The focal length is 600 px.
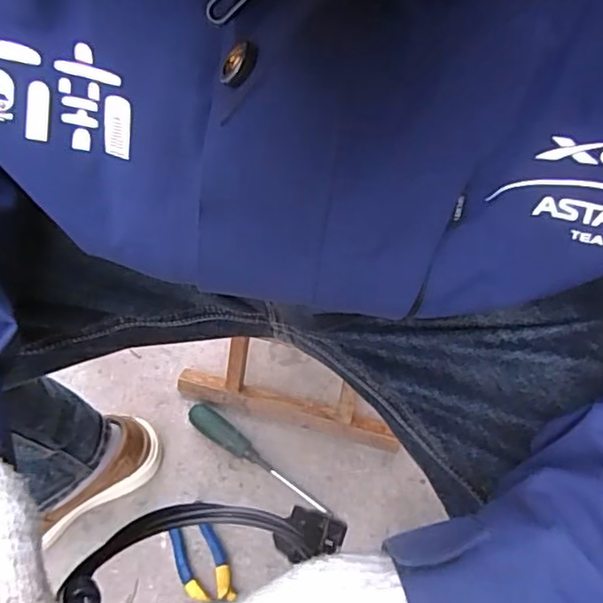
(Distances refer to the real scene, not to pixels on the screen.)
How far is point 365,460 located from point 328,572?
57.4 cm

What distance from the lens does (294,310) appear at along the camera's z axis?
434 millimetres

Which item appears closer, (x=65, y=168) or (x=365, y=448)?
(x=65, y=168)

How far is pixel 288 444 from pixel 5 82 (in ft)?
2.08

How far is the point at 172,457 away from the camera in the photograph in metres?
0.80

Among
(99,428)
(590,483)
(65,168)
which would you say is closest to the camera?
(590,483)

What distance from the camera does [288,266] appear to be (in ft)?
0.84

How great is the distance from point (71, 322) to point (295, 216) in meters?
0.24

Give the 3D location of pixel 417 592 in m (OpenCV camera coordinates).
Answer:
(0.039, 0.099, 0.205)

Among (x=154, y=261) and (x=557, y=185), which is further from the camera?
(x=154, y=261)

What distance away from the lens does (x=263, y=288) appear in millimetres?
265

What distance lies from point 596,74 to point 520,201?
0.05 m

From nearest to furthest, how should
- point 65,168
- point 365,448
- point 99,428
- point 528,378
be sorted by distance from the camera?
point 65,168, point 528,378, point 99,428, point 365,448

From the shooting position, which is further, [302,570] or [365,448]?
[365,448]

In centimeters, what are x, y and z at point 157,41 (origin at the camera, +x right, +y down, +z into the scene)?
(-5.2, -9.5, 21.9)

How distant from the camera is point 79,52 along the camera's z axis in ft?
0.74

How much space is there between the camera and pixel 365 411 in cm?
77.9

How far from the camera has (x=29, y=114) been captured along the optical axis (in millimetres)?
233

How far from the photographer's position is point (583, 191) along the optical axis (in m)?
0.23

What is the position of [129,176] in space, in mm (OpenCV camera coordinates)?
(-70, -51, 245)

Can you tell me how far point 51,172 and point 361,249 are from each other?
5.13 inches

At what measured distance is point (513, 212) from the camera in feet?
0.81

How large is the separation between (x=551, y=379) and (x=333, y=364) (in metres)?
0.15
